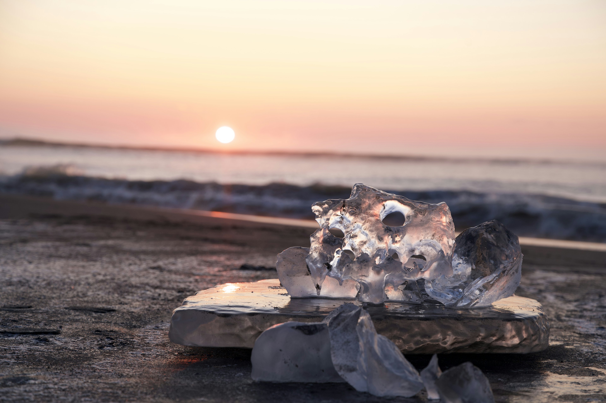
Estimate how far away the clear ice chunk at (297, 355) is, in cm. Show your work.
Endpoints: (251, 378), (343, 379)
True size ≈ 35.4 cm
Size in pixels = √((343 - 251)² + (379 - 378)²) = 92 px
Focal length ≈ 540 px
Distance from the camera = focal length × true size / size in pixels = 540 × 35.4 / 92 = 207.8 cm
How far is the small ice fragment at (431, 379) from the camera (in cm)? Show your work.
Endpoints: (436, 354), (430, 399)
True size ≈ 16.2 cm
Size in pixels = √((436 - 430)² + (399 - 354)²) = 45 px
Distance from the camera = focal length × true size / size in pixels = 540 × 16.2 / 45 = 194.4 cm
